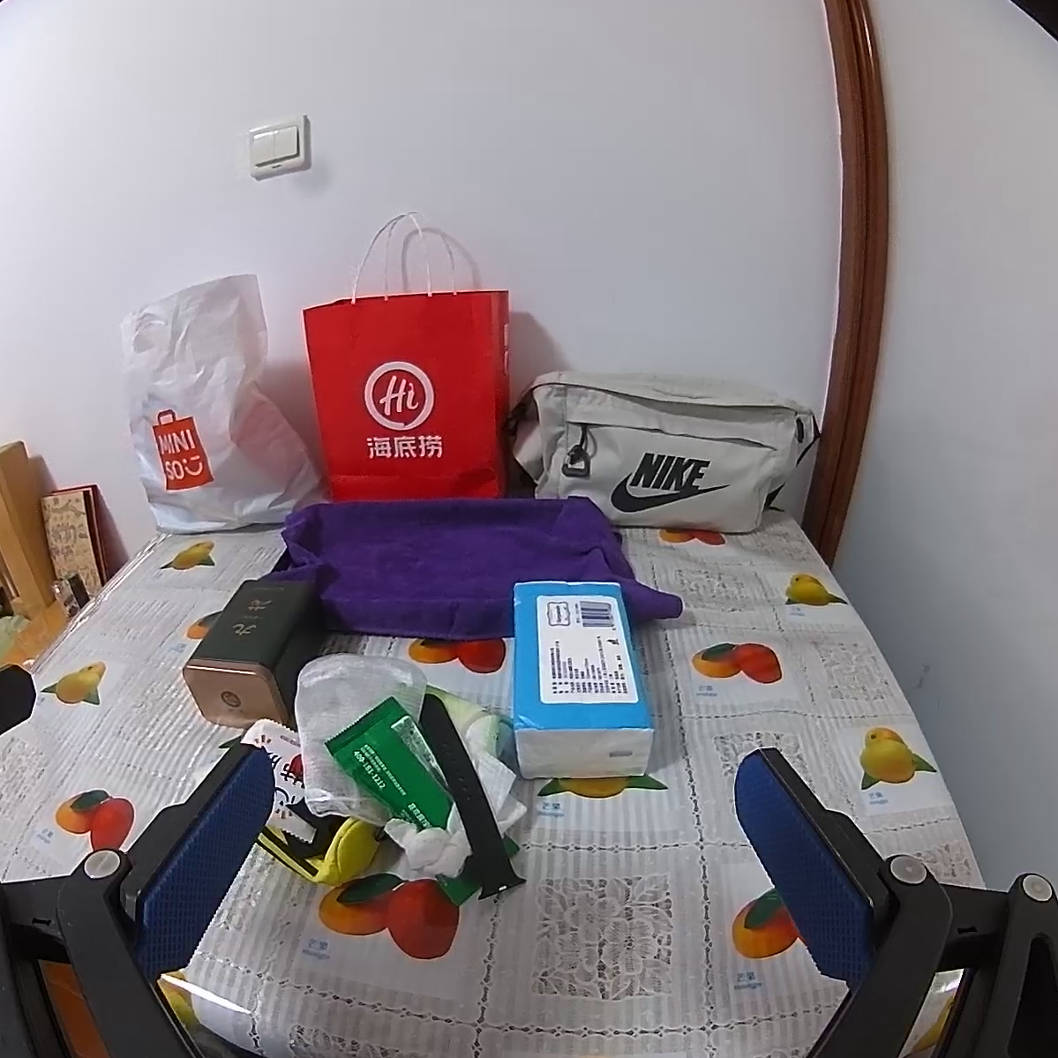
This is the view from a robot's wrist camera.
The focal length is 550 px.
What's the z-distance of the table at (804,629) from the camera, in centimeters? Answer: 48.6
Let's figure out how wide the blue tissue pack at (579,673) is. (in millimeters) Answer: 89
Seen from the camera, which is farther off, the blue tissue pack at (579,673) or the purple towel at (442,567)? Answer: purple towel
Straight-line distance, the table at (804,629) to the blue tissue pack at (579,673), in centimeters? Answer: 27.8
